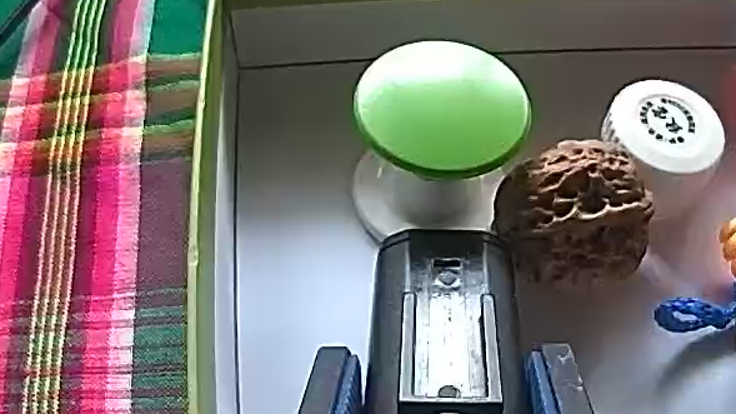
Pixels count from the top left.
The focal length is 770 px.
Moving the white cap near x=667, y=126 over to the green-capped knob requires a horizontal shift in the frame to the left.
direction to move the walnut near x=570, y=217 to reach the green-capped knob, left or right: left
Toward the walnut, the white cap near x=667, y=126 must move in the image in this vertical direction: down.
